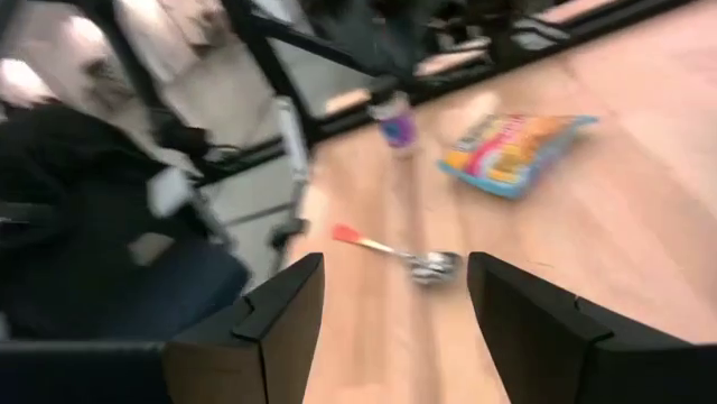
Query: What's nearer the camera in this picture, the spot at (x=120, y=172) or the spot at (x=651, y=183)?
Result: Closer: the spot at (x=651, y=183)
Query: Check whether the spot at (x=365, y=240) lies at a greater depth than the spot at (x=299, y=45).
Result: no
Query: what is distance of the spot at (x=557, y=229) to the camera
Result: The depth is 334 millimetres.
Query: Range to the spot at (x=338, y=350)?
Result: Somewhere near 339 millimetres.
